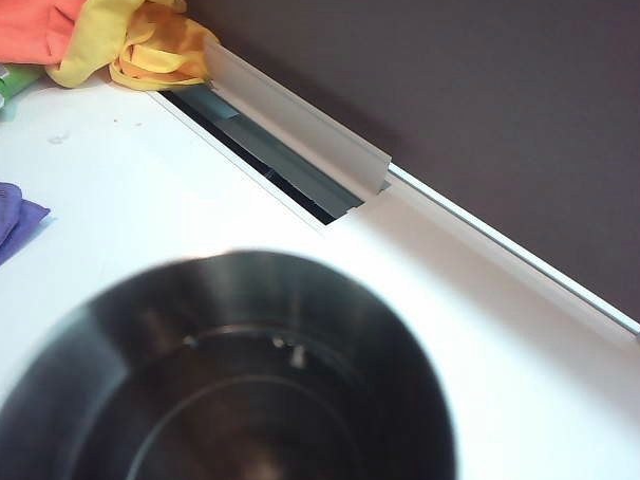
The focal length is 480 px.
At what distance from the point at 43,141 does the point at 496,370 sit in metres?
0.57

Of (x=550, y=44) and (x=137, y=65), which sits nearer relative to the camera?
(x=550, y=44)

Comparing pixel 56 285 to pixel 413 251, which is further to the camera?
pixel 413 251

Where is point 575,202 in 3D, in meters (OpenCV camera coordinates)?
(0.239, -0.035, 0.451)

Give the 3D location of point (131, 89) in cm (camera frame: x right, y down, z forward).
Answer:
(-27.0, -21.5, 69.1)

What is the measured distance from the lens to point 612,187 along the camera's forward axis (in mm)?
420

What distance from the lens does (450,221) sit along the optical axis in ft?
1.87

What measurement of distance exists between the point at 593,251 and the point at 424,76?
0.24 meters

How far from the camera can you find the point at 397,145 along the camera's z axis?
0.58 meters

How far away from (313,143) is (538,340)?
1.167 ft

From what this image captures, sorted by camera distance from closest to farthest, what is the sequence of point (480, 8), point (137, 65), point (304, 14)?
point (480, 8) → point (304, 14) → point (137, 65)

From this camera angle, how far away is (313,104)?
656 mm

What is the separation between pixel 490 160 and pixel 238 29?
0.42 m

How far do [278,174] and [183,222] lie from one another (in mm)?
137

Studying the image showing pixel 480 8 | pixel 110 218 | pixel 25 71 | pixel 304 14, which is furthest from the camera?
pixel 25 71

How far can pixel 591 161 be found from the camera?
16.63 inches

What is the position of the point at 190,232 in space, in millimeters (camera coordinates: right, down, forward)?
(-137, -8, 509)

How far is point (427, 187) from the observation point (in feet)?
1.94

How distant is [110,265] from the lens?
1.524 ft

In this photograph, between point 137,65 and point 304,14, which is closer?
point 304,14

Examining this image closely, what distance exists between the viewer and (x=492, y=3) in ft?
1.38

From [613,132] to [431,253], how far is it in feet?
0.67

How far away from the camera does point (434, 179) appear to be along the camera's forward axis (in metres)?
0.56
